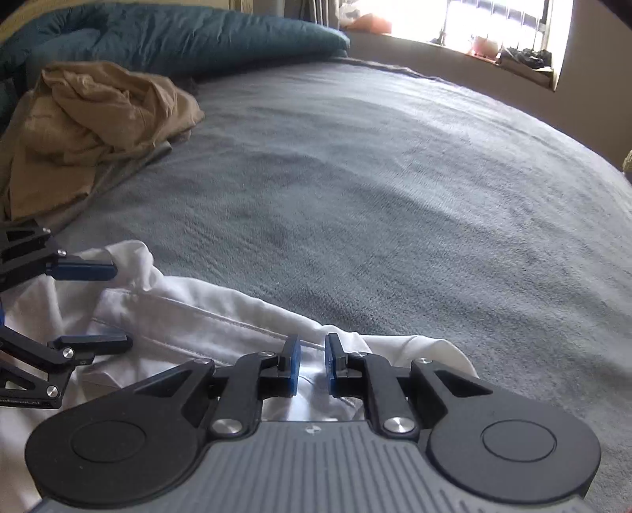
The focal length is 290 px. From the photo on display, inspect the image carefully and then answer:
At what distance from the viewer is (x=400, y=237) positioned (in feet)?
0.82

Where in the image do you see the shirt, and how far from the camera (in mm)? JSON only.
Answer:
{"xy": [189, 315], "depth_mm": 168}

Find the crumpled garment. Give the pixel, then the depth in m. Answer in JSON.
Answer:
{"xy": [91, 118], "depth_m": 0.285}

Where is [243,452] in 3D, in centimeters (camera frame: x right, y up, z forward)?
(-1.4, -3.5, 4.9)

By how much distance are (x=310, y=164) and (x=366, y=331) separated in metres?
0.22

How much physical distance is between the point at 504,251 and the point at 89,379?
0.35 meters

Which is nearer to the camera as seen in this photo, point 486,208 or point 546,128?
point 486,208

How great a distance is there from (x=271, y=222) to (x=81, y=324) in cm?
18.6

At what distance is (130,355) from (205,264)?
99mm

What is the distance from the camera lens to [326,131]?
15.81 inches

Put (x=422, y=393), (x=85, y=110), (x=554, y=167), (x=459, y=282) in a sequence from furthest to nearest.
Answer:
(x=554, y=167) → (x=85, y=110) → (x=459, y=282) → (x=422, y=393)

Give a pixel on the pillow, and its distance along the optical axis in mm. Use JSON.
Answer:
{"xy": [177, 36], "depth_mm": 559}

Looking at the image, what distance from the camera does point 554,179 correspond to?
1.215 ft

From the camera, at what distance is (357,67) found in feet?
2.86

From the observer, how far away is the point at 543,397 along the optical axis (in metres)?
0.15

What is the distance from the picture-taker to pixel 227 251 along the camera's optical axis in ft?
0.78

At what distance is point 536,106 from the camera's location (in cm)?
108.1

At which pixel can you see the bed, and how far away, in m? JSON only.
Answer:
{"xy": [394, 197], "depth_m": 0.291}

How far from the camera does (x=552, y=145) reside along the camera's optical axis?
520mm

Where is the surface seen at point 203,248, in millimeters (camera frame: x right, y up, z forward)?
(-95, 20, 241)

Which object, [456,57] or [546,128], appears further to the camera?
[456,57]
